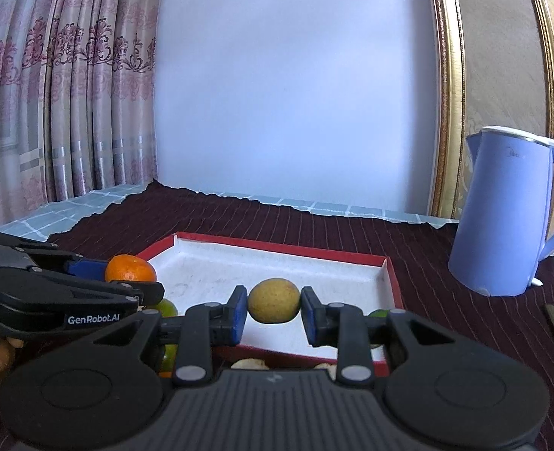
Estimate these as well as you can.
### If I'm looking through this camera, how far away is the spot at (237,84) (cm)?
Depth: 99.3 centimeters.

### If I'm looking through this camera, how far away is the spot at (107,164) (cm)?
Depth: 103.7 centimeters.

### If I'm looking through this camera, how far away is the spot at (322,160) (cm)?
Depth: 94.6 centimeters.

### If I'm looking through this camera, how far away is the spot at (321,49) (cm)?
Depth: 81.9 centimeters.

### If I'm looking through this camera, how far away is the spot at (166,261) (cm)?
Depth: 39.3 centimeters.

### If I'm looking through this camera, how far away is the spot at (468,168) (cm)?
Depth: 64.1 centimeters.

